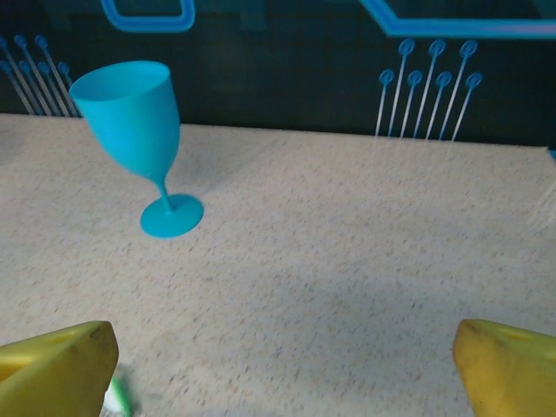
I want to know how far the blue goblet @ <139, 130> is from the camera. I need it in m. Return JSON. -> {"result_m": 0.287}
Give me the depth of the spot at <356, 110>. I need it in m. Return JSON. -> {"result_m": 0.499}
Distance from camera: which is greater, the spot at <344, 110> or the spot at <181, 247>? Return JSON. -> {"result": "spot at <344, 110>"}
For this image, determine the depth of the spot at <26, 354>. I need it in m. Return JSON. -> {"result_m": 0.072}
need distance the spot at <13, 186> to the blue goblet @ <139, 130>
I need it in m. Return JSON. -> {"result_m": 0.307}
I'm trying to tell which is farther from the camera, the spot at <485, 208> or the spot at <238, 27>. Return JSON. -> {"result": "spot at <238, 27>"}
